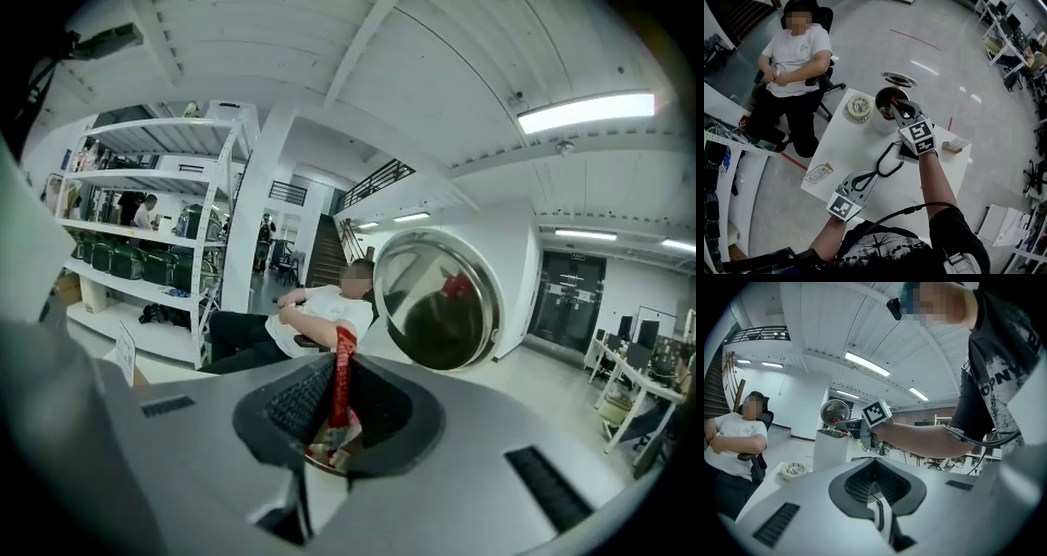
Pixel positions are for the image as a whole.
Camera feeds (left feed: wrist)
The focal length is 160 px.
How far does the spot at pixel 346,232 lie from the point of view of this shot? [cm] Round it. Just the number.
535

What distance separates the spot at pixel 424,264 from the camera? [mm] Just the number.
115

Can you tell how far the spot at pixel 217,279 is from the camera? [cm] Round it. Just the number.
120

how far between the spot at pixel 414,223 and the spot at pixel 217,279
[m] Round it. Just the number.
4.66

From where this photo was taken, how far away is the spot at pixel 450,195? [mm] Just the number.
2849

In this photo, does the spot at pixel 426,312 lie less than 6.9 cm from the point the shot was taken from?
no

